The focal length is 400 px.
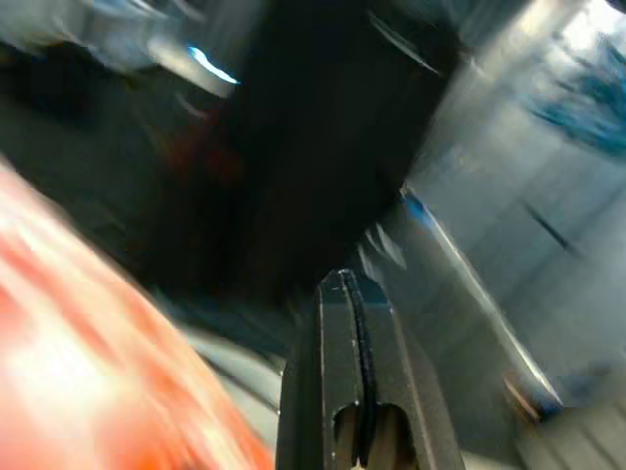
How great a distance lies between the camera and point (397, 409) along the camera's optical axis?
64 mm

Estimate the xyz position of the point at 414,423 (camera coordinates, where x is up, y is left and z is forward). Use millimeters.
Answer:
(-32, -16, 63)

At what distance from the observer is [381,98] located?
0.816m

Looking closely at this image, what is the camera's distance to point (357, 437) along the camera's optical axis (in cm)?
6.5

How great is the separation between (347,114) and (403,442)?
0.783m

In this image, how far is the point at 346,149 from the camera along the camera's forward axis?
82.0cm

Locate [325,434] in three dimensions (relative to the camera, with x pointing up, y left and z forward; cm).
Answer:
(-3.2, -0.2, 6.1)

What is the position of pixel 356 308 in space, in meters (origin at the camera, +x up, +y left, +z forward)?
(-0.017, -0.009, 0.082)

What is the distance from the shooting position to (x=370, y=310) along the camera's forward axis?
0.081 metres

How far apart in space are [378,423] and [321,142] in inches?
30.06

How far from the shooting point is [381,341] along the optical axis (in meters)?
0.076

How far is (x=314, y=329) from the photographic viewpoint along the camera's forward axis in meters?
0.078

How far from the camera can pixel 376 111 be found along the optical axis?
32.20 inches

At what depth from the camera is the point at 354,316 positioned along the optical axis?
80 mm
